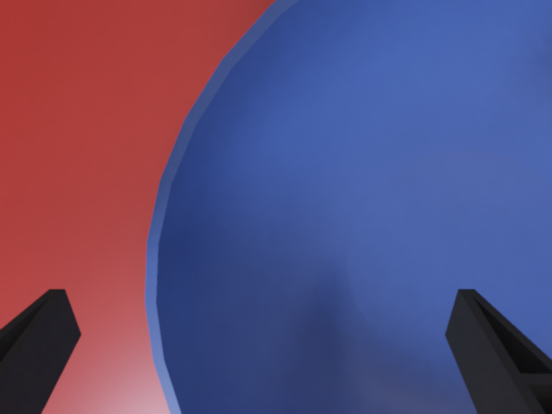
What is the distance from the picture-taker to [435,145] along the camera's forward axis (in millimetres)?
133

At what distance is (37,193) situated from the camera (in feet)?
0.506

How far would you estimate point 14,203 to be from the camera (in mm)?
156

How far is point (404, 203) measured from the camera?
13.7 centimetres

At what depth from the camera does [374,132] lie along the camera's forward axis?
0.131 meters

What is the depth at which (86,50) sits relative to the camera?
0.144 m

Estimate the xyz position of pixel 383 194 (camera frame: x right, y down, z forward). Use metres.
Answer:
(0.036, -0.004, 0.137)

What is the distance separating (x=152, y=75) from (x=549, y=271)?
15.1 centimetres

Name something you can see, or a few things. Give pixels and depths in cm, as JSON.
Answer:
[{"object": "bowl", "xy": [354, 207], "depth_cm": 13.9}]

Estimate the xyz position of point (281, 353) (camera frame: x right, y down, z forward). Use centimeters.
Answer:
(0.2, 4.9, 13.6)

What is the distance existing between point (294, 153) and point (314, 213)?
2.4cm

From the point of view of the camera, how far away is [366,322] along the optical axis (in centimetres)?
14.4

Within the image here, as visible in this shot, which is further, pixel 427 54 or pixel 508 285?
pixel 508 285

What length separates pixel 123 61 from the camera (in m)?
0.143

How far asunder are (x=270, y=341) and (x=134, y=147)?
0.084 meters

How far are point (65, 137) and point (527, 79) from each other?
15.6 centimetres

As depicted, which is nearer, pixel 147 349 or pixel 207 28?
pixel 207 28

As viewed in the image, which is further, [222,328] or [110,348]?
[110,348]
